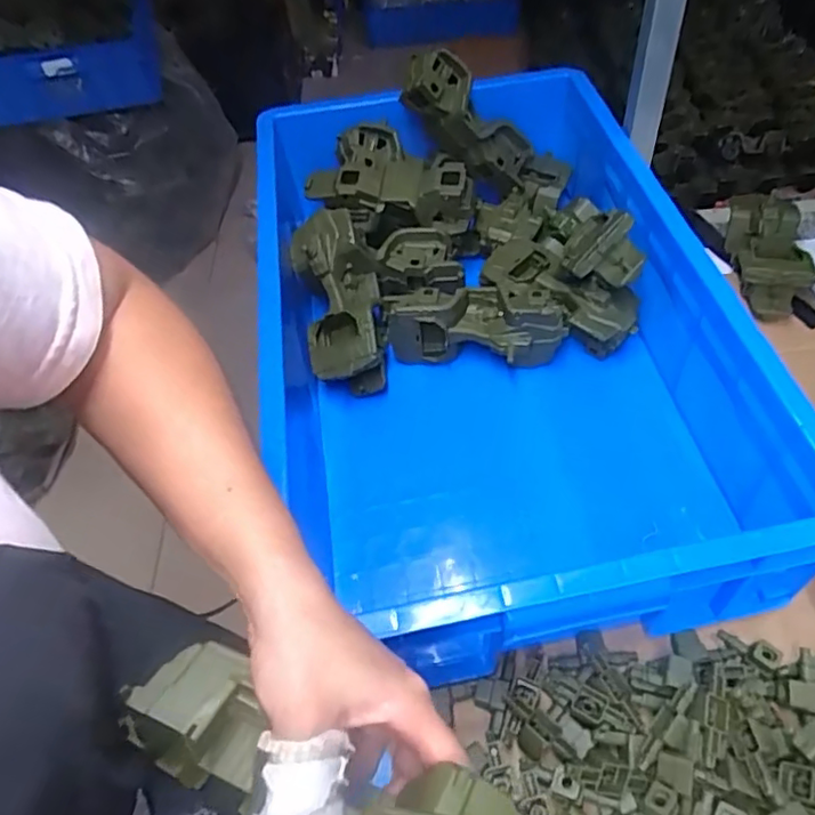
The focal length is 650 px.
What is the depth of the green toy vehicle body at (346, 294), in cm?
66.2
